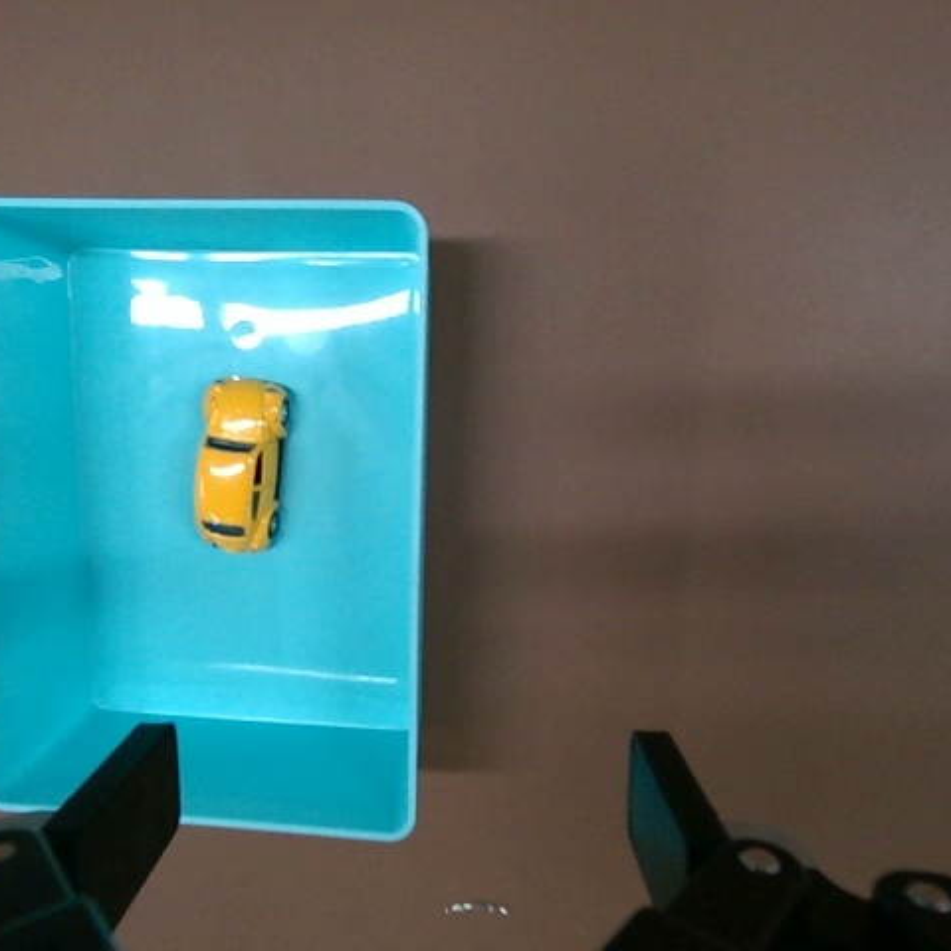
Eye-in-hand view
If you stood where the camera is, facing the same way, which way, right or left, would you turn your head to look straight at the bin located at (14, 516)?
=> left
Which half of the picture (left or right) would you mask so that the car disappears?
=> left
